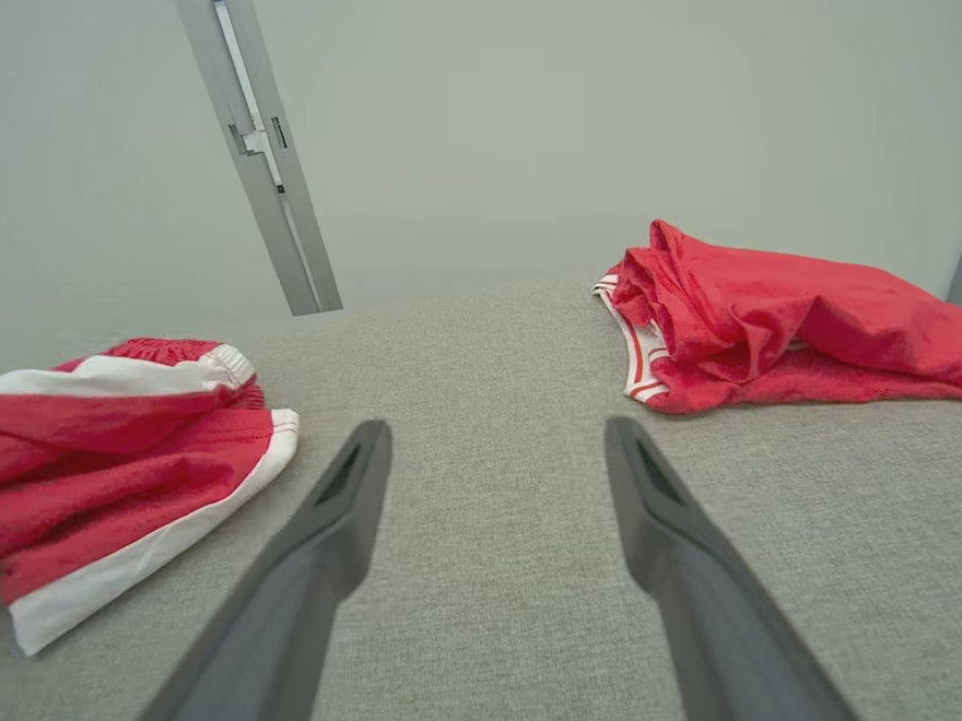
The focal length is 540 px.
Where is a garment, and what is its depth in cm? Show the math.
Position in the image: (62, 471)
Opposite edges: (29, 370), (49, 643)
Apparent size = √((49 - 29)² + (643 - 370)²) = 274 px
True size ≈ 11.3 cm
Depth = focal length × true size / apparent size = 540 × 11.3 / 274 = 22.3 cm
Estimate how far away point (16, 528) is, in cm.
21.1
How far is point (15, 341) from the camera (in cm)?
80.0
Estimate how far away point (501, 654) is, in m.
0.19
